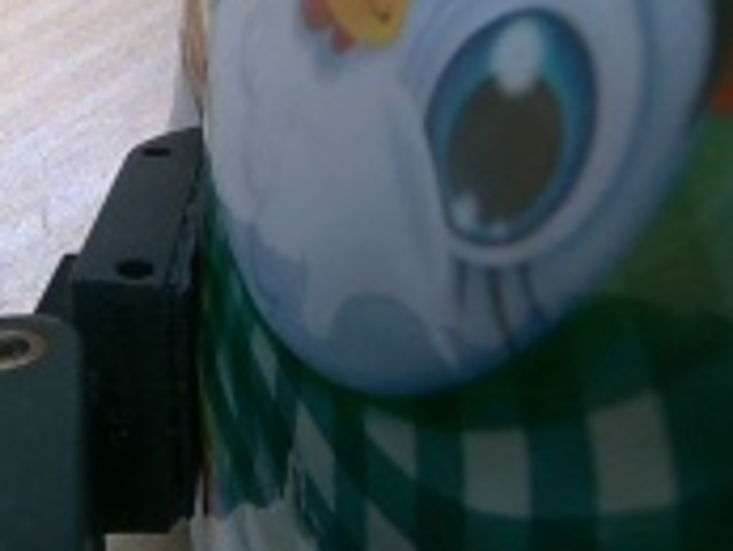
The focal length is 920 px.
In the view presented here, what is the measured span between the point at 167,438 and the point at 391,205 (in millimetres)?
36

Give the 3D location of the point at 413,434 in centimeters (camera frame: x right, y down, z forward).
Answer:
(0.3, 1.1, 6.7)

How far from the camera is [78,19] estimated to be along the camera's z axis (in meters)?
0.14

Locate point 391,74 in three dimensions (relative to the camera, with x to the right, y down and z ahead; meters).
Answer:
(0.002, -0.015, 0.067)

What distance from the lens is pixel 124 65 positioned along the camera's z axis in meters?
0.14

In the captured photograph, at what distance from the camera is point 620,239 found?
0.06 m

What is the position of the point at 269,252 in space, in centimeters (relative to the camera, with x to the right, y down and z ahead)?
(-0.8, -0.2, 7.9)

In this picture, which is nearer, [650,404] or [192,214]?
[650,404]

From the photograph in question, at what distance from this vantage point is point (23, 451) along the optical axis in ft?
0.23

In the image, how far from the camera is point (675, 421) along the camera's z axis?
0.179 ft

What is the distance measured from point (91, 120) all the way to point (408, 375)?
0.08 m

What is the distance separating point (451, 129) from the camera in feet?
0.21

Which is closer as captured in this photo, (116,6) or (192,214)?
(192,214)

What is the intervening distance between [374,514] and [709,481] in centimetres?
2.6

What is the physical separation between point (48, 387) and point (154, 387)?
0.01 metres

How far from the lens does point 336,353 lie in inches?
2.86

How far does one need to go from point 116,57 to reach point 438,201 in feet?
0.30

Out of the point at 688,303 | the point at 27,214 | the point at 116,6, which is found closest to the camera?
the point at 688,303

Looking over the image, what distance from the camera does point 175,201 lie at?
0.10 m

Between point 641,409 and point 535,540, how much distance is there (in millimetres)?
12

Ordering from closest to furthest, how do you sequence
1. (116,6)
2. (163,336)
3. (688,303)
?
(688,303), (163,336), (116,6)

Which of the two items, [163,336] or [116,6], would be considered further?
[116,6]

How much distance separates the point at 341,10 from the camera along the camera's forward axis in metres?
0.07
